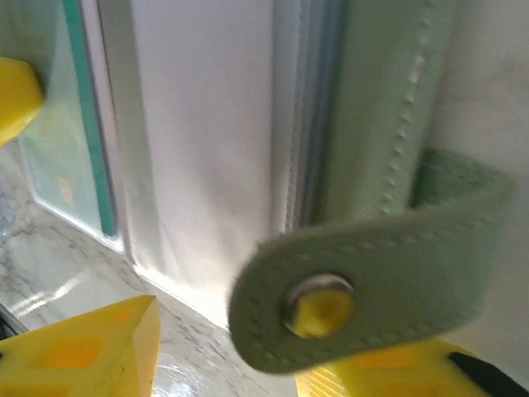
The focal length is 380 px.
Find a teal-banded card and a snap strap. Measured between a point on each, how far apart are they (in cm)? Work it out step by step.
Teal-banded card: at (61, 128), depth ~ 12.2 cm
Snap strap: at (348, 292), depth ~ 5.4 cm
Offset in the image plane ~ 7.7 cm
Depth offset = 12.2 - 5.4 = 6.8 cm
Straight-line distance = sqrt(offset in the image plane**2 + depth offset**2) = sqrt(7.7**2 + 6.8**2) = 10.3 cm
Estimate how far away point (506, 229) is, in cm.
6.3
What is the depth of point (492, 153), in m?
0.061
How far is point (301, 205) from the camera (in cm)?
7.3
